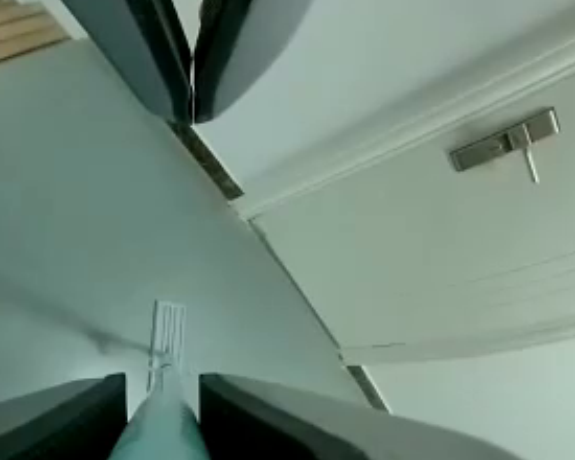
<question>How far back from the lens is the surface at (59, 26)?</question>
<answer>The depth is 42.3 inches.</answer>
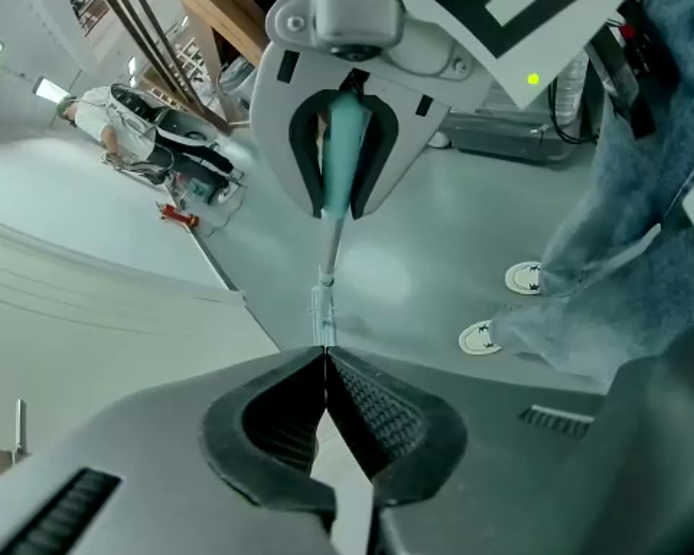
<question>How far back from the lens is the teal grip @ (345, 152)?</question>
<answer>The depth is 4.6 inches.</answer>
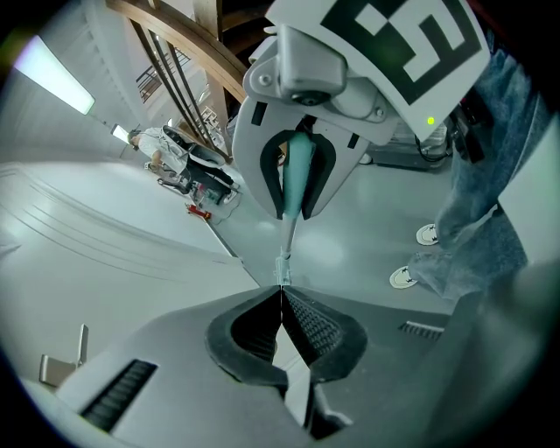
<question>How far back from the lens is the mop handle @ (294, 180)?</question>
<answer>The depth is 4.6 inches.</answer>
